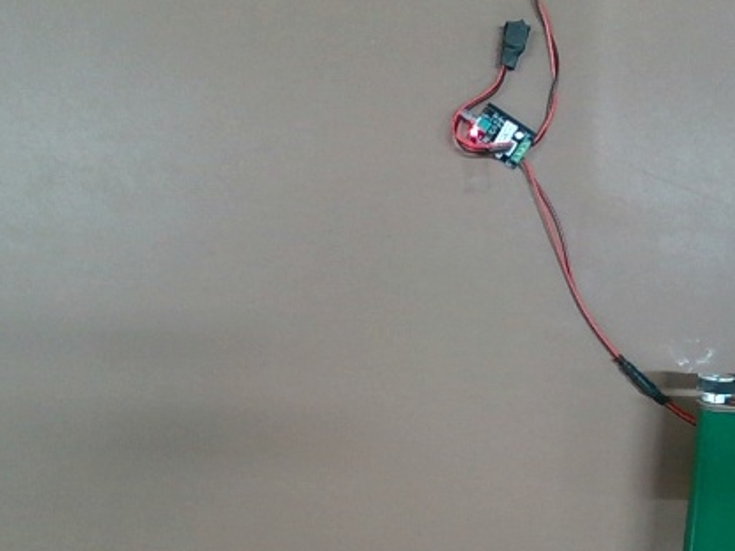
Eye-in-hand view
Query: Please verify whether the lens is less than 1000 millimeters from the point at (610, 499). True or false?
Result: True
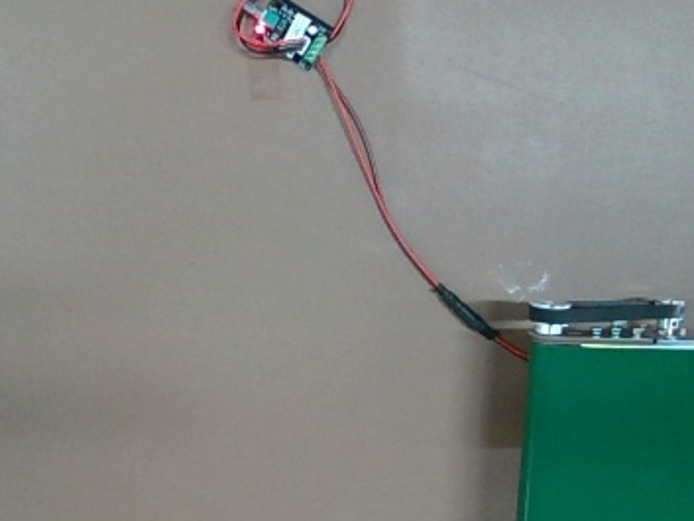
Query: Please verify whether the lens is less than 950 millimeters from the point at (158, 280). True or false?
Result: True
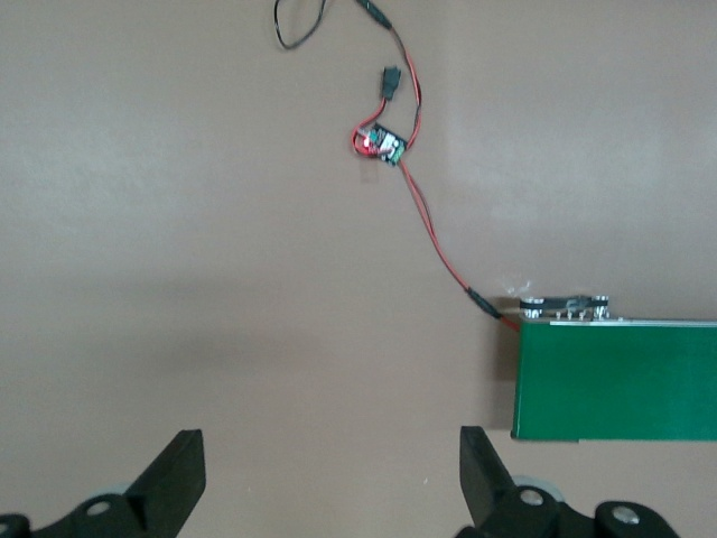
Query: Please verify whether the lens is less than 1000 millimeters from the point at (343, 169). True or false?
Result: True
